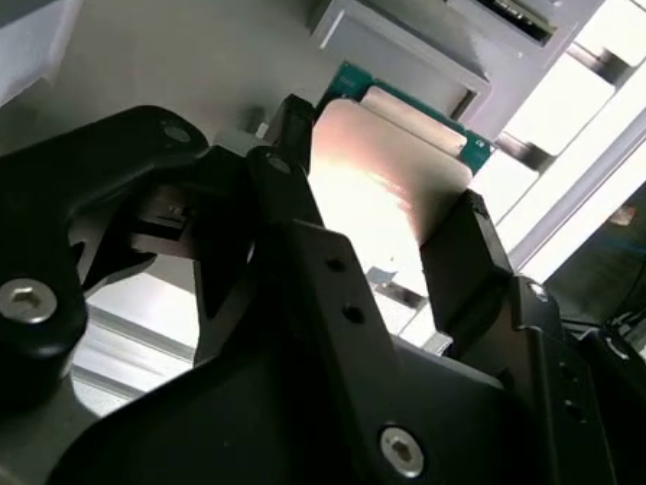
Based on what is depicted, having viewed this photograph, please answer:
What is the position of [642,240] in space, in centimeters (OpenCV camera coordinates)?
(71.1, -0.5, 126.1)

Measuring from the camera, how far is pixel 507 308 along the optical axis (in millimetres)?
117

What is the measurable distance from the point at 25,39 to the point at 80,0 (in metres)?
0.03

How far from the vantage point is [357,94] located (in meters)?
0.15

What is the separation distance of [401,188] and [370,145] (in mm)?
14

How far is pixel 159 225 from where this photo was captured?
105 millimetres

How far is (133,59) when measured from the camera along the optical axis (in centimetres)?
18.5

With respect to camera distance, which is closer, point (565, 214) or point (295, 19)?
point (295, 19)

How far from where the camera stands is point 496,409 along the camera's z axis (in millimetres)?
88

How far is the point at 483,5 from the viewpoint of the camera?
0.15m

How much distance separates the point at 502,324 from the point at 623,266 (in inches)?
52.53

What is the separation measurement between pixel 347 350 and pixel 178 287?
0.603 feet

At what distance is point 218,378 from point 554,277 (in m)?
1.36

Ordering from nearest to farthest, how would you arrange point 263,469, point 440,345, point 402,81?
point 263,469, point 402,81, point 440,345

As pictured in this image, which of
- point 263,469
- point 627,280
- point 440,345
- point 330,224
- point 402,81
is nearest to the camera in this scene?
point 263,469

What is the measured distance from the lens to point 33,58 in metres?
0.17

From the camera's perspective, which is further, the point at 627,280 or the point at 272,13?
the point at 627,280

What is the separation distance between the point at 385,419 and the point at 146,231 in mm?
59

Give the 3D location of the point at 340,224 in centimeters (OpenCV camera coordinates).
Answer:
(0.5, -0.5, 15.0)

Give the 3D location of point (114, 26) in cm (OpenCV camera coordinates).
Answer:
(-6.6, -6.9, 17.9)

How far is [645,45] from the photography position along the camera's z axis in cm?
18.7

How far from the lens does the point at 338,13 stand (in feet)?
0.54

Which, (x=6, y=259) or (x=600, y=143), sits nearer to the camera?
(x=6, y=259)
